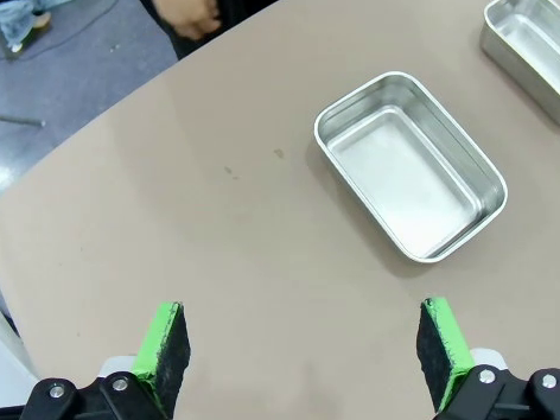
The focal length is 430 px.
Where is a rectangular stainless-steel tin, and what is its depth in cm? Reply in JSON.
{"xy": [409, 161], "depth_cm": 45.1}
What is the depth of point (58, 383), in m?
0.09
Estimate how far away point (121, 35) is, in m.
1.70
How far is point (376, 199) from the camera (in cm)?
43.9
